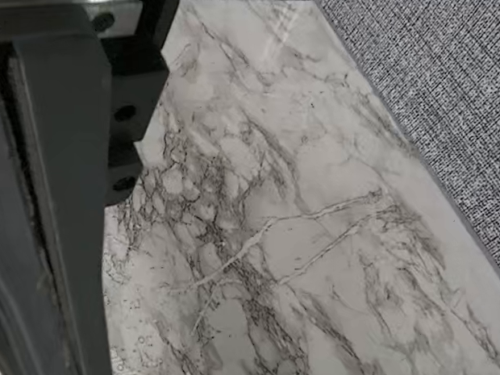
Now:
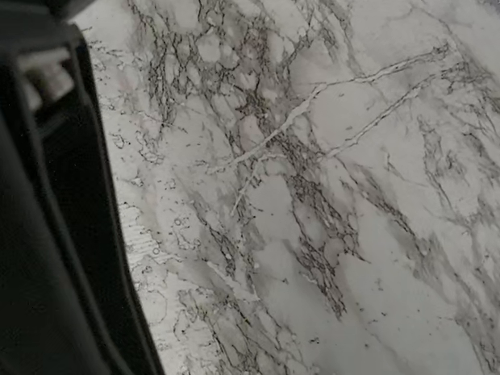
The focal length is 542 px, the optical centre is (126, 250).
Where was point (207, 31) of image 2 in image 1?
[171, 166]
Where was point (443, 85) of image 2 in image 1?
[378, 225]
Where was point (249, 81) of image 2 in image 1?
[208, 213]
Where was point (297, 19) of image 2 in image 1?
[250, 161]
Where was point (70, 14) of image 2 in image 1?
moved
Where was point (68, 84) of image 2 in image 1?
moved
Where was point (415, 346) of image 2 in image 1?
out of view
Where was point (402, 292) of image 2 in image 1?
out of view
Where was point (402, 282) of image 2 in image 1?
out of view
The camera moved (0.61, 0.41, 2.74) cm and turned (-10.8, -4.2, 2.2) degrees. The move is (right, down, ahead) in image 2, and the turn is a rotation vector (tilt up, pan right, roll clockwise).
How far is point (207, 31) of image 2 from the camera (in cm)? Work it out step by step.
Match in image 1: (171, 166)
Lens distortion: small, but non-square pixels can throw off triangulation
Depth by eye ≈ 51.9 cm
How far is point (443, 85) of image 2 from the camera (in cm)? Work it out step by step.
Match in image 1: (378, 225)
Lens distortion: small, but non-square pixels can throw off triangulation
Depth by eye ≈ 53.2 cm
